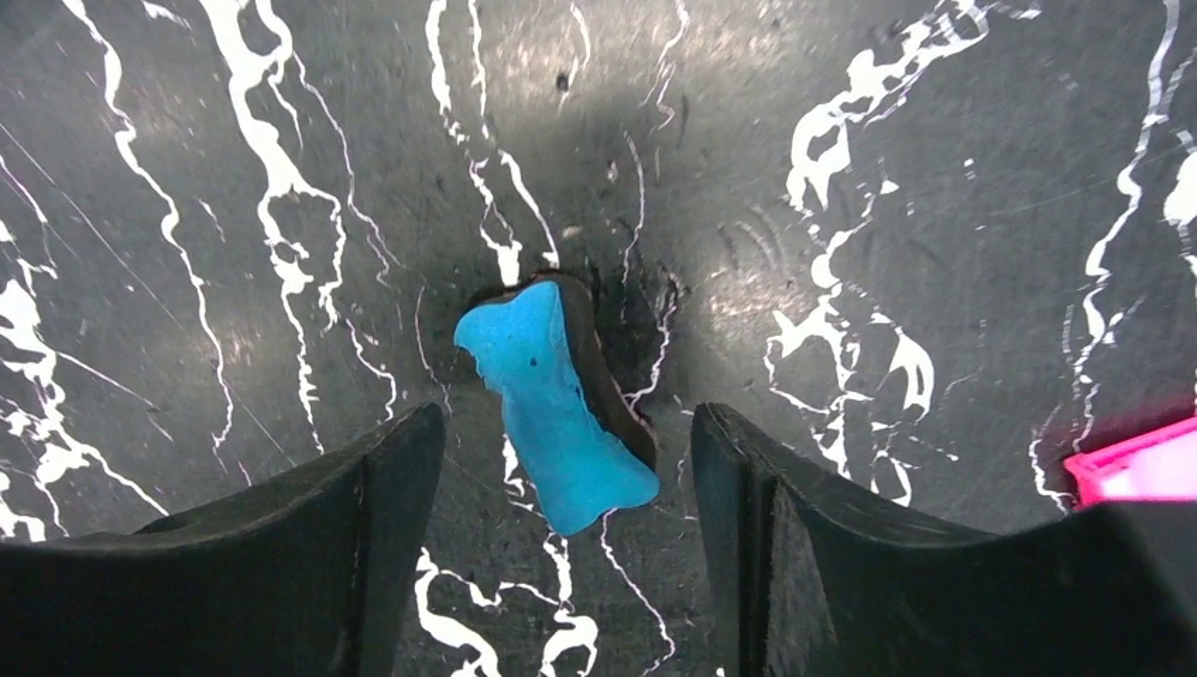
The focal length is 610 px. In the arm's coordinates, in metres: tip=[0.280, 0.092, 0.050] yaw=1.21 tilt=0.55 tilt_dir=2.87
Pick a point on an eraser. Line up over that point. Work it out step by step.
Eraser: at (558, 409)
Where the gripper would land: (570, 388)
Offset right in the image ~ -0.004 m
Offset up in the image ~ -0.006 m
Image right, in the arm's axes = (cos(yaw), sin(yaw)) = (cos(1.21), sin(1.21)) = (0.353, 0.936)
Image up, in the arm's axes = (-sin(yaw), cos(yaw)) = (-0.936, 0.353)
Move = offset right * image right + offset up * image up = -0.004 * (0.353, 0.936) + (-0.006) * (-0.936, 0.353) = (0.004, -0.006) m
New position = tip + move = (0.280, 0.092) + (0.004, -0.006) = (0.284, 0.086) m
Length of the move = sqrt(0.004**2 + (-0.006)**2) = 0.007 m
Already lined up (within 0.02 m)? 0.007 < 0.02, so yes
